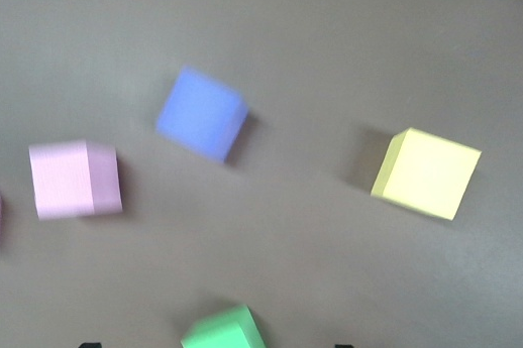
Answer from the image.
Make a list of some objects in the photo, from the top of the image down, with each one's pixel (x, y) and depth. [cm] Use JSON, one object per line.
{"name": "blue cube", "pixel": [201, 114], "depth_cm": 35.2}
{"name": "yellow cube", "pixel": [425, 172], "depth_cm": 32.7}
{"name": "pink cube", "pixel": [74, 179], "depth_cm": 37.2}

